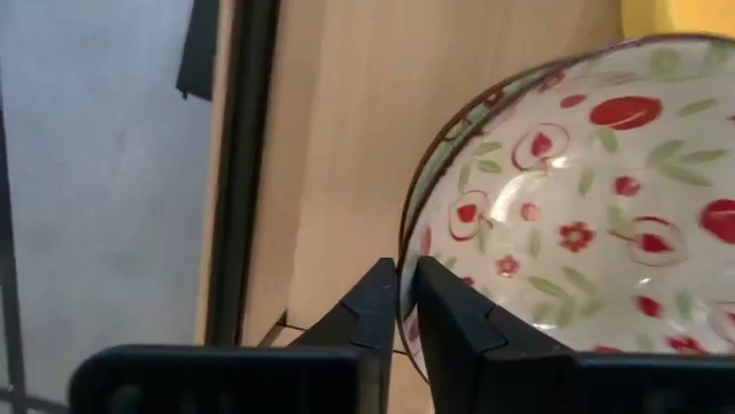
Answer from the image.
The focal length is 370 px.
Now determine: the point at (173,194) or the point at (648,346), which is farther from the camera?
the point at (173,194)
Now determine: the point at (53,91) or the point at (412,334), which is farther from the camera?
the point at (53,91)
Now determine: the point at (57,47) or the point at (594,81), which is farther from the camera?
the point at (57,47)
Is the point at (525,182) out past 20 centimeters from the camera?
no
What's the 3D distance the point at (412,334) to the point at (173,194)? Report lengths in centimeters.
107.9 centimeters
